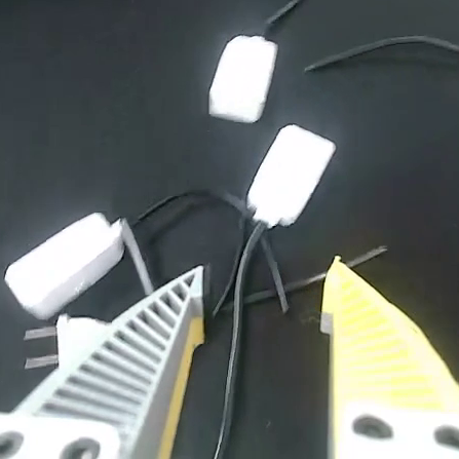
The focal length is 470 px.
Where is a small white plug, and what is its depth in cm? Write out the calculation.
Location: (244, 71)
Endpoints: (216, 70), (269, 85)
Apparent span = √((269 − 216)² + (85 − 70)²) = 55 px
True span ≈ 3.2 cm
Depth = focal length × true span / apparent span = 470 × 3.2 / 55 = 27.3 cm
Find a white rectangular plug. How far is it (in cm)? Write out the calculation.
Location: (60, 269)
Endpoints: (52, 237), (86, 288)
Apparent span = √((86 − 52)² + (288 − 237)²) = 61 px
True span ≈ 2.9 cm
Depth = focal length × true span / apparent span = 470 × 2.9 / 61 = 22.3 cm
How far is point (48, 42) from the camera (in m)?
0.299
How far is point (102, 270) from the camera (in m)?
0.229
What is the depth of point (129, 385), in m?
0.088
